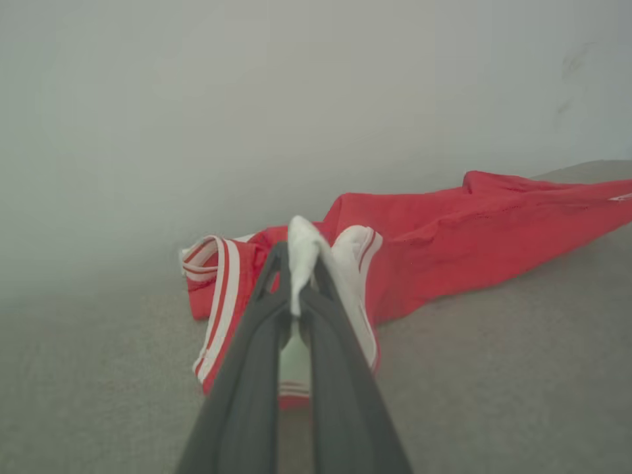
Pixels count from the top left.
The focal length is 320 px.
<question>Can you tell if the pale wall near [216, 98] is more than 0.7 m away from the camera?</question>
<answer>no</answer>
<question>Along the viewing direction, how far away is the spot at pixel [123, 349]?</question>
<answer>0.253 m</answer>
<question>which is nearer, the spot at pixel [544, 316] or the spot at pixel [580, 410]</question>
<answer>the spot at pixel [580, 410]</answer>
